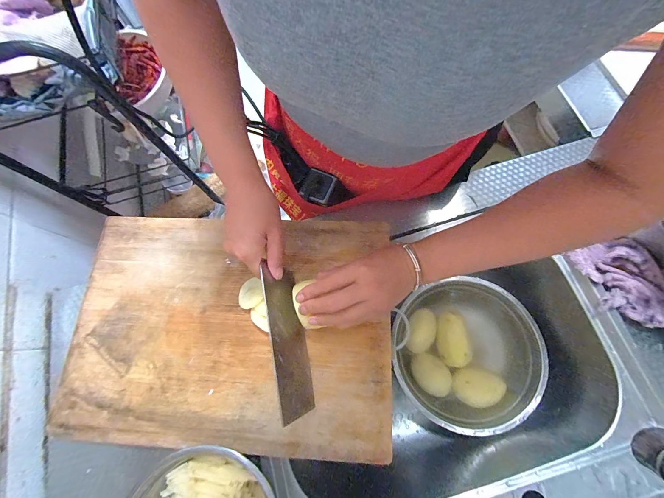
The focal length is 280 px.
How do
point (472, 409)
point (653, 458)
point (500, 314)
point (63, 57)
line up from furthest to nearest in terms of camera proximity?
point (500, 314) → point (472, 409) → point (63, 57) → point (653, 458)

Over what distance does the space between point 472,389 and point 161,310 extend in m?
0.534

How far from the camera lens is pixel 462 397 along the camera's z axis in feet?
1.636

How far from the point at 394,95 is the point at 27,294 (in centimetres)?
59.1

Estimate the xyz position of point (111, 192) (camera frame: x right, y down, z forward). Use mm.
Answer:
(-457, -116, 587)

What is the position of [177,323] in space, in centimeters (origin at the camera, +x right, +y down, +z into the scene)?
(-22.3, 10.8, 41.0)

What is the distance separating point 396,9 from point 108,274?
50.3cm

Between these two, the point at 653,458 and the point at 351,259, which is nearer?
the point at 653,458

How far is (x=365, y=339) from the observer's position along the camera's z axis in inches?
14.89

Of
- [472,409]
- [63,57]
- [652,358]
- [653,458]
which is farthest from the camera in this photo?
[472,409]

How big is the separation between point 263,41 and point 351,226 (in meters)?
0.277

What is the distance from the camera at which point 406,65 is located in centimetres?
16.6

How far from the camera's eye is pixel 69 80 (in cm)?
34.2

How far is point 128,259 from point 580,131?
2.571 feet

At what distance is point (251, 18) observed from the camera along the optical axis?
0.172 meters

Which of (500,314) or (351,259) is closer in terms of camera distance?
(351,259)

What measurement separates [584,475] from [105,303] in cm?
68.6

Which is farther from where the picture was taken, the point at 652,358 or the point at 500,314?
the point at 500,314

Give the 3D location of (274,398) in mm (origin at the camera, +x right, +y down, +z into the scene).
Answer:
(-75, 194, 366)

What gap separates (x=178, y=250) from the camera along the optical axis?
440 millimetres

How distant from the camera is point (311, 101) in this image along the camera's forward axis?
20.6cm

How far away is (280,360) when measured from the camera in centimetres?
31.5

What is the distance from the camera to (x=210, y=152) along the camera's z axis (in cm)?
32.1
